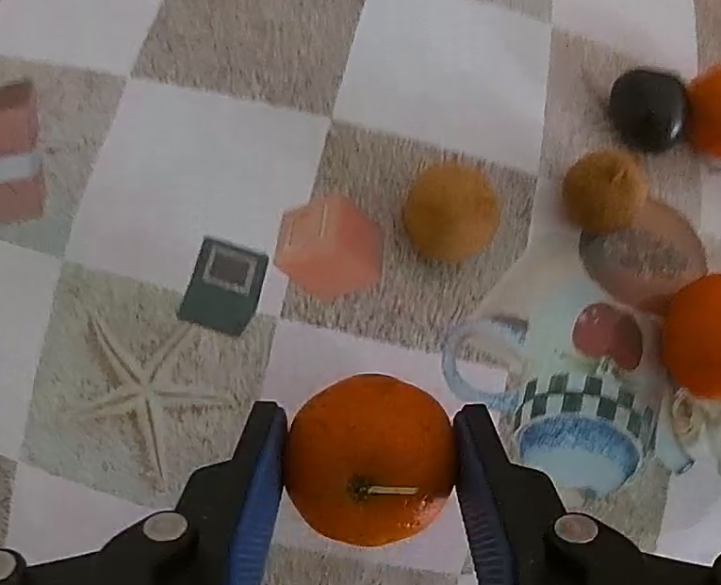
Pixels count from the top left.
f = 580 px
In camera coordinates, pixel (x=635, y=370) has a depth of 6.6in.
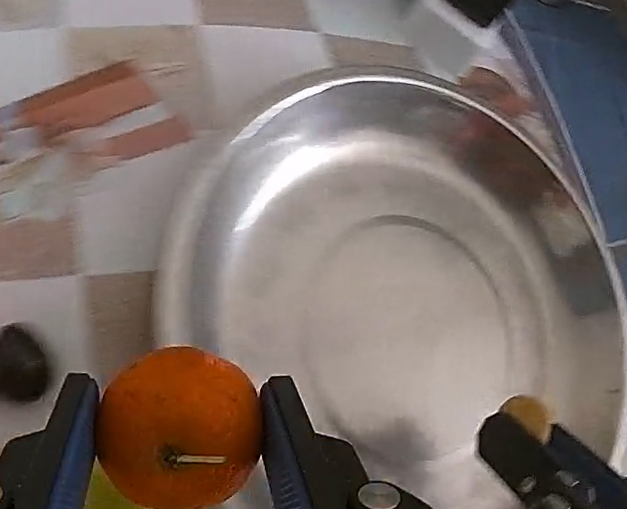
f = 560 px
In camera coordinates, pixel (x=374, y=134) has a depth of 10.2in.
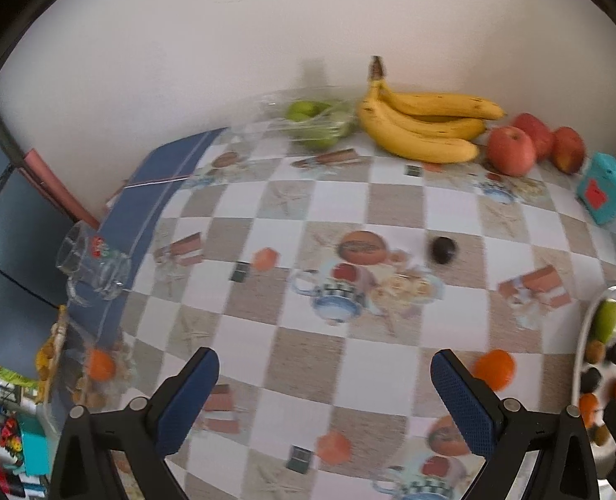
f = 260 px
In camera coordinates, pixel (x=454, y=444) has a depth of 5.4in.
